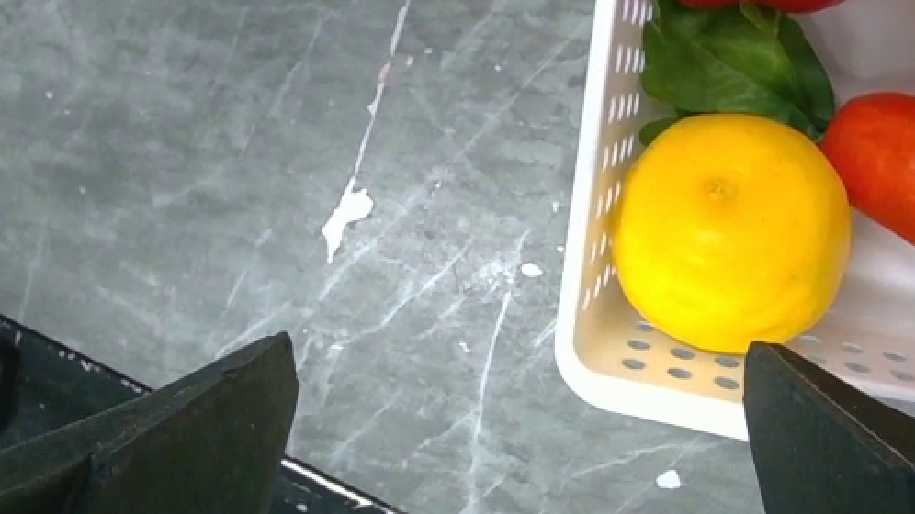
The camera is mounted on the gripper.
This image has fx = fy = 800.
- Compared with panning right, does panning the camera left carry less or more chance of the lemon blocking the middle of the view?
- less
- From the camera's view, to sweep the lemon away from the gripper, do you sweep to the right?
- yes
